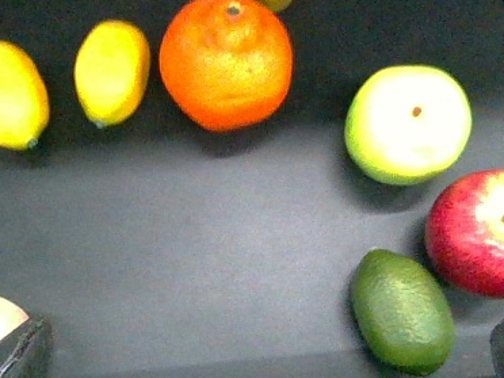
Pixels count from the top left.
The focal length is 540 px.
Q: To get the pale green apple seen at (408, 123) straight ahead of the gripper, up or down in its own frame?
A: down
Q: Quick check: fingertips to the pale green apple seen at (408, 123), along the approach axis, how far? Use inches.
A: 10.6
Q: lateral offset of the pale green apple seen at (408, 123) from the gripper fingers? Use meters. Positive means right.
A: +0.115
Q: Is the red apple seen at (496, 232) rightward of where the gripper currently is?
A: Yes.
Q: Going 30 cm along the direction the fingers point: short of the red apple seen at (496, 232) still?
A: No.
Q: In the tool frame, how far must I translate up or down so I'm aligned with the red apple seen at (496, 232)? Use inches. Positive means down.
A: +4.2
